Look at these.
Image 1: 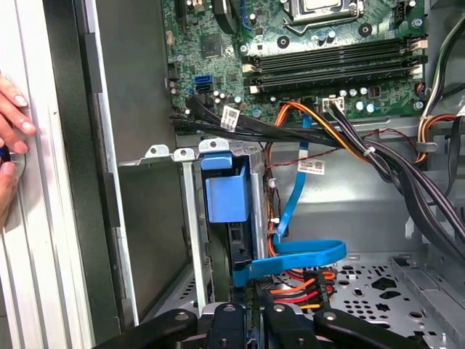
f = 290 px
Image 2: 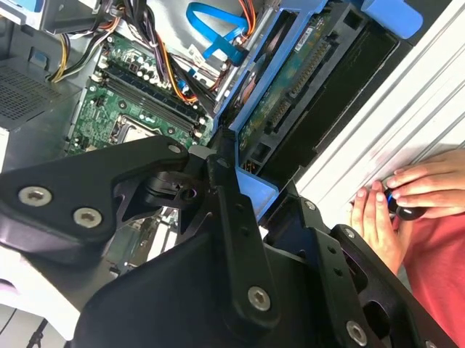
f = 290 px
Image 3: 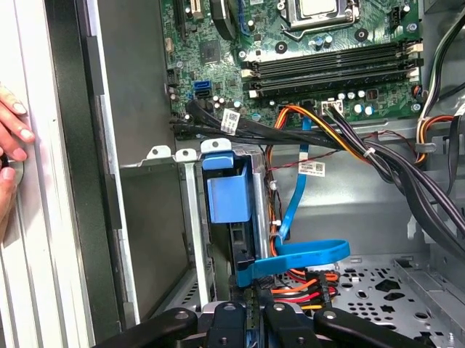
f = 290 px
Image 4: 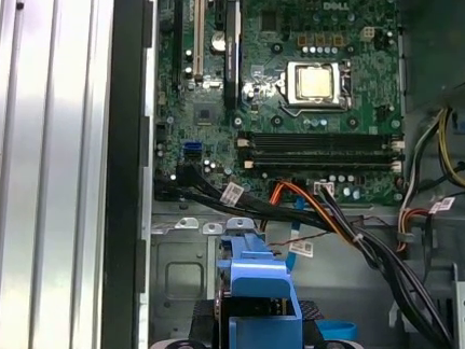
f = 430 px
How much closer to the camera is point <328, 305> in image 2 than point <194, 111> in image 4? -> 352 mm.
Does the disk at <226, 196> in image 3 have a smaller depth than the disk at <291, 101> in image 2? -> No.
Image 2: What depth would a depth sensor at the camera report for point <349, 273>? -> 90 mm.
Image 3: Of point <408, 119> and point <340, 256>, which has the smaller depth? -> Point <340, 256>.
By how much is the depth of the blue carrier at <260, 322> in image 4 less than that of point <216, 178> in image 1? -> 46 mm.
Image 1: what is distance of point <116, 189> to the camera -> 166 mm.
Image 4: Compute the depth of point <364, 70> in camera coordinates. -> 436 mm.
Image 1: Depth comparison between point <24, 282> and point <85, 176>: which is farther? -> Point <24, 282>.
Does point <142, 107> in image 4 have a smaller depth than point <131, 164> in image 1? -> No.
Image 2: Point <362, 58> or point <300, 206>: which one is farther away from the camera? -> Point <300, 206>.
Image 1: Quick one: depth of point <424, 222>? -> 182 mm.
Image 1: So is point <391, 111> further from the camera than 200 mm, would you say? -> Yes.
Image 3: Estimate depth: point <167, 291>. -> 255 mm.
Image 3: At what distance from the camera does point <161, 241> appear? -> 260 mm.
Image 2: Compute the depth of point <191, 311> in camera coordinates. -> 64 mm.
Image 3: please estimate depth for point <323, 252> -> 182 mm.
